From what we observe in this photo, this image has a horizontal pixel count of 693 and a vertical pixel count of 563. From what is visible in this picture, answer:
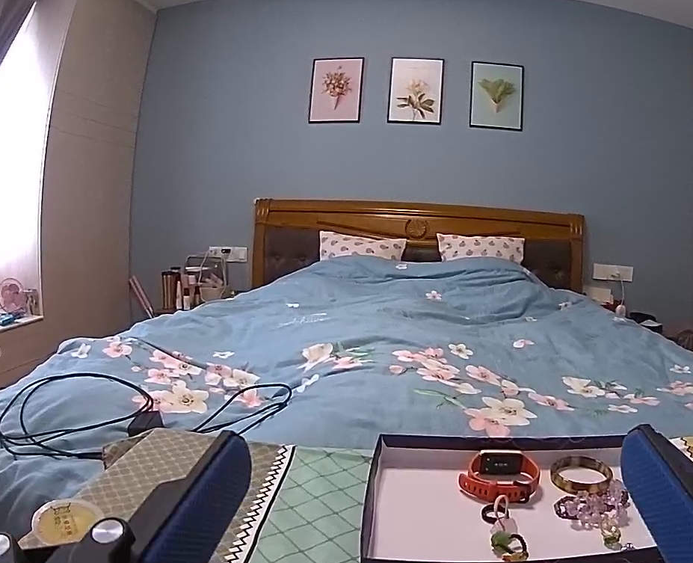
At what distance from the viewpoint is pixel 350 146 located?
251.3 cm

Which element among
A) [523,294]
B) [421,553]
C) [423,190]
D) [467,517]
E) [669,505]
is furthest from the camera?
[423,190]

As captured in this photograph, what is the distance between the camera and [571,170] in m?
2.306

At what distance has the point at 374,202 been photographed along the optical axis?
249.1 centimetres

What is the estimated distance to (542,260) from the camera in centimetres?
225.2

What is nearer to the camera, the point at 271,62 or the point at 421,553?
the point at 421,553

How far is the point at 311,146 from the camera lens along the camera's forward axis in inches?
100.46

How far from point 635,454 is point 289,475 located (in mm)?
362

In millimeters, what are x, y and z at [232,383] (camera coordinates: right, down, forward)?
(-247, 211, 949)

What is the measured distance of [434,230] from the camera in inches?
93.72

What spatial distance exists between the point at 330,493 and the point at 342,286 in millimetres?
1574

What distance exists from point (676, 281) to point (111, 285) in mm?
3478

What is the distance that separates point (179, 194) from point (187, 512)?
289.7cm

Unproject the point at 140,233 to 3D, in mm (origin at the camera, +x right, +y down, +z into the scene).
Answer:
(-1368, -317, 2805)

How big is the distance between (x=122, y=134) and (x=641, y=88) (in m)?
3.210

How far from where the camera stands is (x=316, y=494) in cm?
36.9

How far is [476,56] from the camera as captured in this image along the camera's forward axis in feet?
7.666

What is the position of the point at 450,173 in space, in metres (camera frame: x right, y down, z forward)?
(0.555, -0.594, 2.432)

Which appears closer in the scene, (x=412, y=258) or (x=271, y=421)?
(x=271, y=421)

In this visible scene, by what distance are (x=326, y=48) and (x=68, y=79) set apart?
1513 mm

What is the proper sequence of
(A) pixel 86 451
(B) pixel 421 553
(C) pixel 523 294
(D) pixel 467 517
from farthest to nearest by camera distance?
1. (C) pixel 523 294
2. (A) pixel 86 451
3. (D) pixel 467 517
4. (B) pixel 421 553

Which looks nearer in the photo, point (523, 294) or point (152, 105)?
point (523, 294)

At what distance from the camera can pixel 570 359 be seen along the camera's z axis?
3.642 ft
